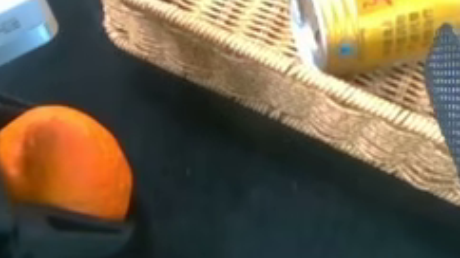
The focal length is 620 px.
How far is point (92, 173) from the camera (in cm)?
28.8
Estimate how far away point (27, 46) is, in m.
0.214
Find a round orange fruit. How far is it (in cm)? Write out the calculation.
Position in the image: (59, 158)
Endpoints: (54, 205), (73, 110)
Size in the image = sqrt((73 - 54)^2 + (205 - 110)^2) = 97 px
True size ≈ 4.7 cm
Distance from the camera = focal length * true size / size in the image = 620 * 4.7 / 97 = 30.0 cm
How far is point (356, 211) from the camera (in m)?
0.330
